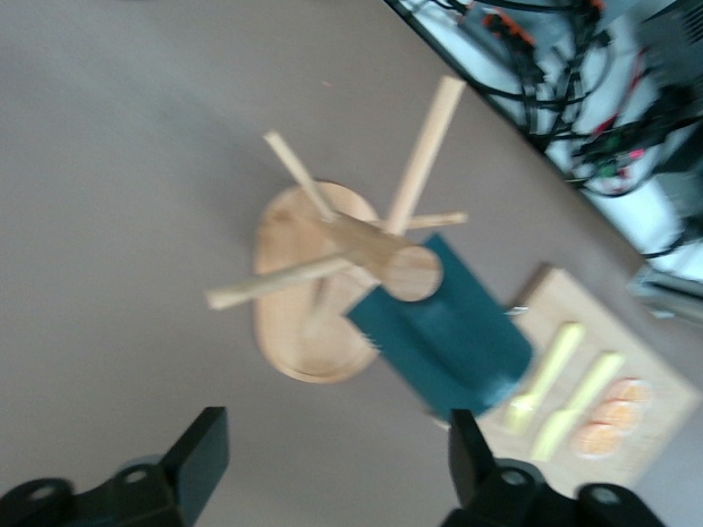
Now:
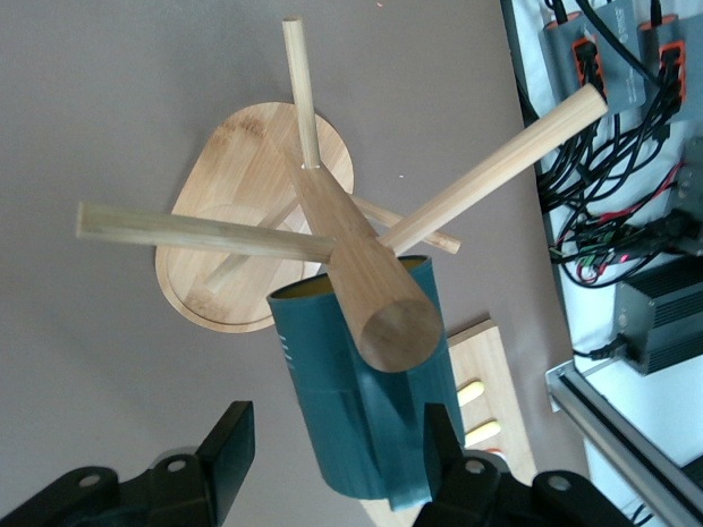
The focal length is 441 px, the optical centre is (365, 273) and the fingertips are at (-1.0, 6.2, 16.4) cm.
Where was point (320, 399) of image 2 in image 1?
[409, 362]
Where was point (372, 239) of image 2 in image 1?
[377, 233]
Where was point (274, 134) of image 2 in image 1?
[299, 212]
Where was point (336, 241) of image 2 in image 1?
[359, 248]
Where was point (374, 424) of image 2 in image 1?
[441, 350]
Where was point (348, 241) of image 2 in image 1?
[364, 243]
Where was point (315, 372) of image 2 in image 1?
[396, 343]
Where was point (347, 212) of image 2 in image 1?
[359, 228]
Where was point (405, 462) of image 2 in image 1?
[472, 364]
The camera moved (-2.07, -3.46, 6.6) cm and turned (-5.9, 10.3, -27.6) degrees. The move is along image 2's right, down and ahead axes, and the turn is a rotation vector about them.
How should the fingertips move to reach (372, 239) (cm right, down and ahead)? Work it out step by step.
Same point in image 1: (377, 233)
Lens distortion: small
Without the rotation = (377, 233) rotated by (5.9, -10.3, 27.6) degrees = (328, 179)
Disparity in y = 179 - 239 = -60 px
Pixels from centre = 179 - 273 = -94 px
Depth = (focal length * move down - pixels from centre * move ahead) / disparity = (441 * (-3.46) - (-94) * 6.6) / (-60) = (-1525.86 - (-620.4)) / (-60) = -905.46 / (-60) = 15.1 cm
Right of the camera = (x - centre x) * depth / focal length = (372 - 365) * 15.1 / 441 = 0.2 cm
Down from the camera = (y - centre y) * depth / focal length = (239 - 273) * 15.1 / 441 = -1.2 cm
From the fingertips = (right, down, depth) - fingertips = (0.2, -1.2, 15.1) - (-1.0, 6.2, 16.4) = (1.2, -7.4, -1.3) cm
If I closed now, would that point be between the fingertips? no
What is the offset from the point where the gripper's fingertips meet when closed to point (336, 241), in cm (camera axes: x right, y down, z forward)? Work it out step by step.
Same point in image 1: (359, 248)
Lens distortion: small
Without the rotation = (359, 248) rotated by (5.9, -10.3, 27.6) degrees = (305, 184)
Disparity in y = 184 - 241 = -57 px
Pixels from centre = 184 - 273 = -89 px
Depth = (focal length * move down - pixels from centre * move ahead) / disparity = (441 * (-3.46) - (-89) * 6.6) / (-57) = (-1525.86 - (-587.4)) / (-57) = -938.46 / (-57) = 16.5 cm
Right of the camera = (x - centre x) * depth / focal length = (336 - 365) * 16.5 / 441 = -1.1 cm
Down from the camera = (y - centre y) * depth / focal length = (241 - 273) * 16.5 / 441 = -1.2 cm
From the fingertips = (right, down, depth) - fingertips = (-1.1, -1.2, 16.5) - (-1.0, 6.2, 16.4) = (-0.1, -7.4, 0.1) cm
If I closed now, would that point be between the fingertips? no
